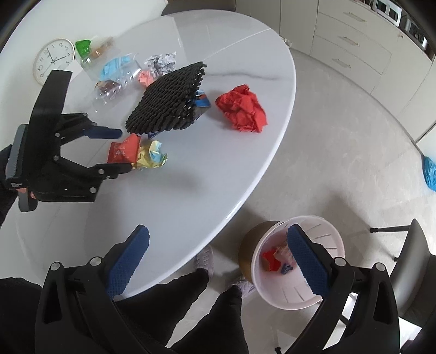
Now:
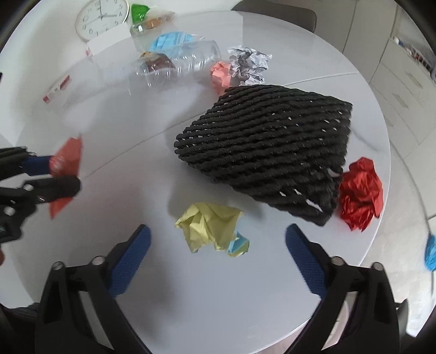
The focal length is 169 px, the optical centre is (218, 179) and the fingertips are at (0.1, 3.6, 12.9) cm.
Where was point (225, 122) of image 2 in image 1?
[143, 104]
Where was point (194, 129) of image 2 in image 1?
[132, 115]
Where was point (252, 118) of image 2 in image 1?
[155, 96]
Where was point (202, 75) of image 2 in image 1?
[136, 83]
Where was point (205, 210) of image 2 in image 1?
[141, 150]
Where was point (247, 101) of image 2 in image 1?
[154, 89]
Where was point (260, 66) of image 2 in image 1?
[168, 63]
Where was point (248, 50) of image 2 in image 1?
[156, 57]
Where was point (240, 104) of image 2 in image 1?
[151, 92]
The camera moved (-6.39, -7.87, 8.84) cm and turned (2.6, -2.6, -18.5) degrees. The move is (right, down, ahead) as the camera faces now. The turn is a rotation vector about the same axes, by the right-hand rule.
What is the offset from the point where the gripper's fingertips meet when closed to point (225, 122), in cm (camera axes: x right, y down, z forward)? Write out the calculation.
Match in image 1: (143, 104)
Lens distortion: too large to triangulate
Depth by eye ~ 12.8 cm
Right of the camera ~ 0.6 cm
Down from the camera ~ -4.5 cm
From the fingertips = (right, down, depth) - fingertips = (0.6, -4.5, 12.8) - (0.1, 3.6, 12.9) = (0.5, -8.1, -0.1) cm
Between the fingers? no
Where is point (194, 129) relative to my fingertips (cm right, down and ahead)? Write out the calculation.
Match in image 1: (132, 115)
Lens distortion: too large to triangulate
Depth by eye ~ 14.2 cm
Right of the camera ~ -2.1 cm
Down from the camera ~ -4.4 cm
From the fingertips = (right, down, depth) - fingertips = (-2.1, -4.4, 14.2) - (0.1, 3.6, 12.9) = (-2.2, -8.0, 1.3) cm
Between the fingers? no
